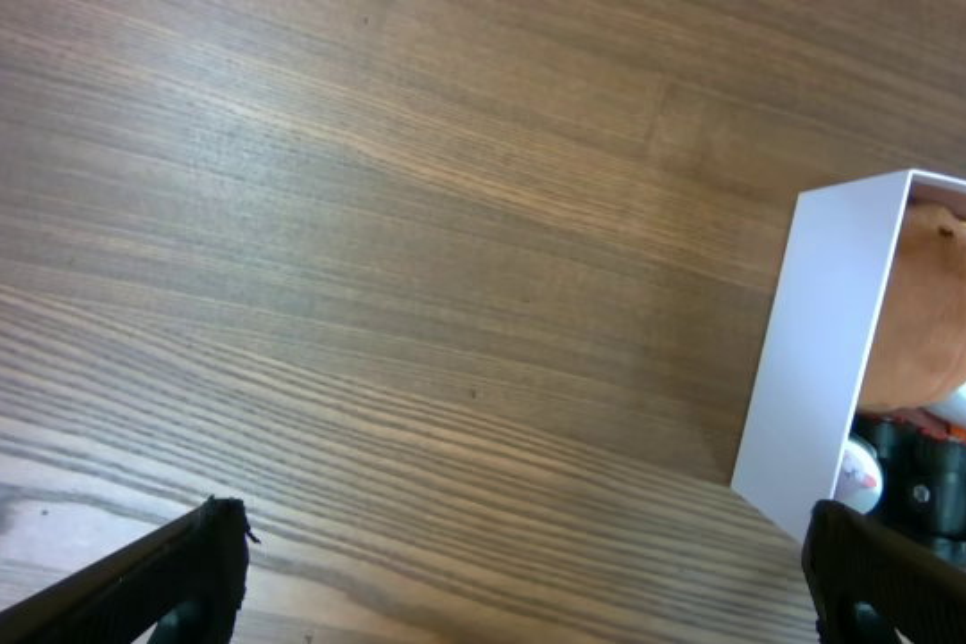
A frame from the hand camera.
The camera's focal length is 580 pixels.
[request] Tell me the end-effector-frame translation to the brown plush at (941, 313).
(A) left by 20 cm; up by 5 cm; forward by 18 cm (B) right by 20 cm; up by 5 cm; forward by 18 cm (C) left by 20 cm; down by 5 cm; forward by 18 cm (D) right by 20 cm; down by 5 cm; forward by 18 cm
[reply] (D) right by 20 cm; down by 5 cm; forward by 18 cm
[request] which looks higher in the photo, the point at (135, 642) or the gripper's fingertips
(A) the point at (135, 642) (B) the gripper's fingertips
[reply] (B) the gripper's fingertips
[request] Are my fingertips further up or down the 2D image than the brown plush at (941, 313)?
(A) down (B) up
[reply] (A) down
